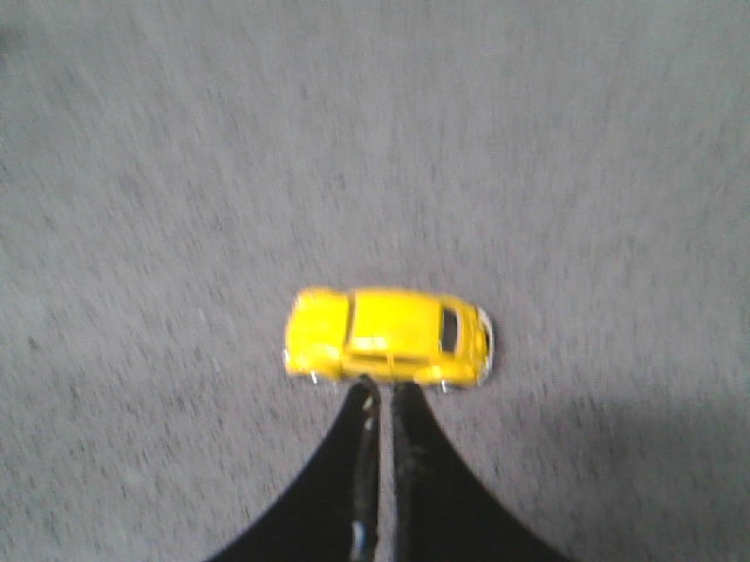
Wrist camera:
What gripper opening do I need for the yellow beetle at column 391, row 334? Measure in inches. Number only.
1.9

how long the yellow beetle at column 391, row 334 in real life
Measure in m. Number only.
0.111

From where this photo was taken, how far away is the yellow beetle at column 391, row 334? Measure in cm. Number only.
28.5

